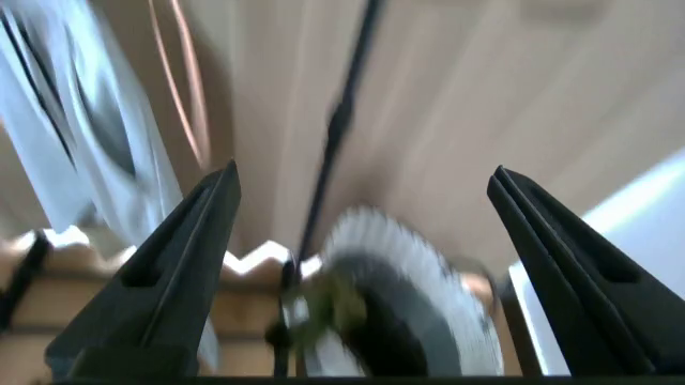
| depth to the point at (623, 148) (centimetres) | 77.7 |
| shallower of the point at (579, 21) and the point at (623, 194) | point at (579, 21) |
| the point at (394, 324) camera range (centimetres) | 101.7 |
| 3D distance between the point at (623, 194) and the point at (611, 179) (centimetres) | 8.2 |
